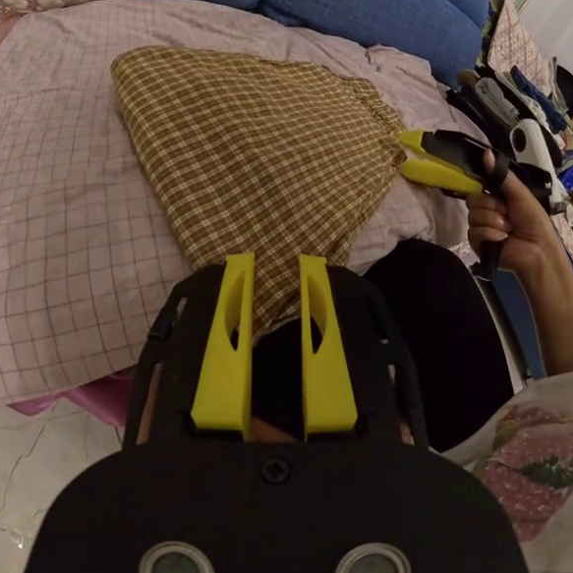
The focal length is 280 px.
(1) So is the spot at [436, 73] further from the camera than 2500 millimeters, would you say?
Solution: Nope.
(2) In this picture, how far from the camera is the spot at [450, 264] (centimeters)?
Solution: Maybe 40.4 centimeters.
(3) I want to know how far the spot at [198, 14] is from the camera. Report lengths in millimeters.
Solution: Depth: 533 millimeters.
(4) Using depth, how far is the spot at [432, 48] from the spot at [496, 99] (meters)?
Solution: Somewhere around 0.449 meters.
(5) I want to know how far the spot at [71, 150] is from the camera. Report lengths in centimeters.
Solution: The depth is 26.4 centimeters.
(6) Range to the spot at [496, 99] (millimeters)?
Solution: Approximately 811 millimeters.
